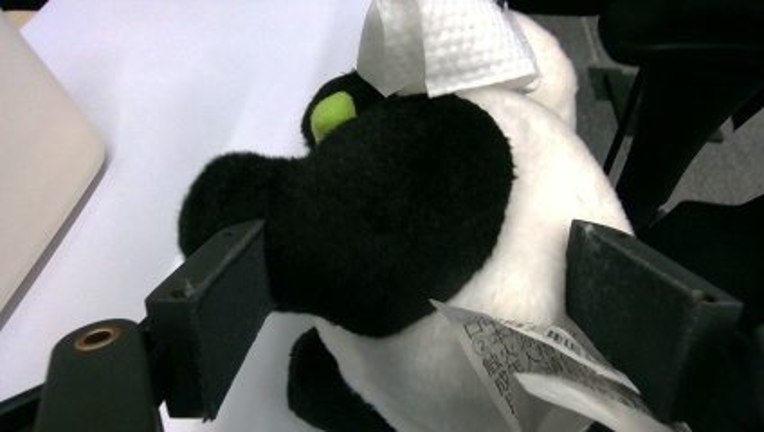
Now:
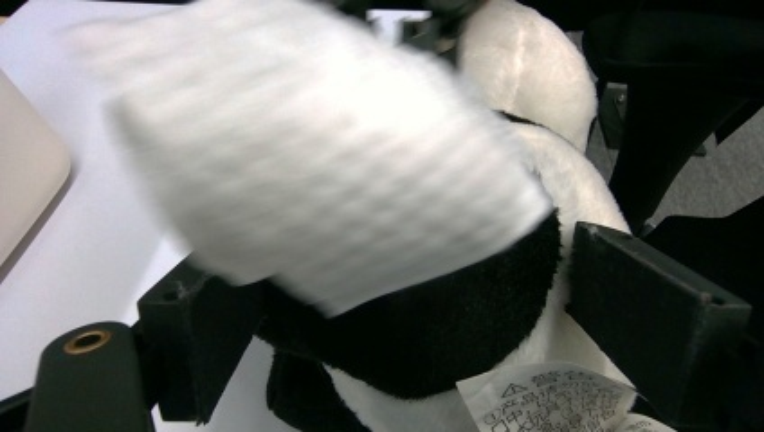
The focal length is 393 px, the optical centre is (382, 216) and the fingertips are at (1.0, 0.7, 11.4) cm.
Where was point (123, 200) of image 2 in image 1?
[152, 187]
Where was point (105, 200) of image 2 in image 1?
[136, 187]
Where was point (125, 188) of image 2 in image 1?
[155, 174]
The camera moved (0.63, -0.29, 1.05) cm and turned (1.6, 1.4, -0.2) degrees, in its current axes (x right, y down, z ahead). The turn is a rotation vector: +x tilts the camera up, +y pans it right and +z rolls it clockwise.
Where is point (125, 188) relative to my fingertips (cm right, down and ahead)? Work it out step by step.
Same point in image 1: (155, 174)
Lens distortion: small
Without the rotation = (155, 174) rotated by (-1.6, -1.4, 0.2) degrees = (143, 184)
Parallax in x = 143 - 125 = 18 px
Pixels from centre = 143 - 382 = -239 px
Depth = (focal length * move right - pixels from centre * move ahead) / parallax = (393 * 0.63 - (-239) * 1.05) / 18 = (247.59 - (-250.95)) / 18 = 498.54 / 18 = 27.7 cm
Right of the camera ≈ -18.3 cm
Down from the camera ≈ -2.0 cm
Offset = (right, down, depth) - fingertips = (-18.3, -2.0, 27.7) - (1.0, 0.7, 11.4) = (-19.3, -2.7, 16.3) cm
Is that point where the fingertips would close? no
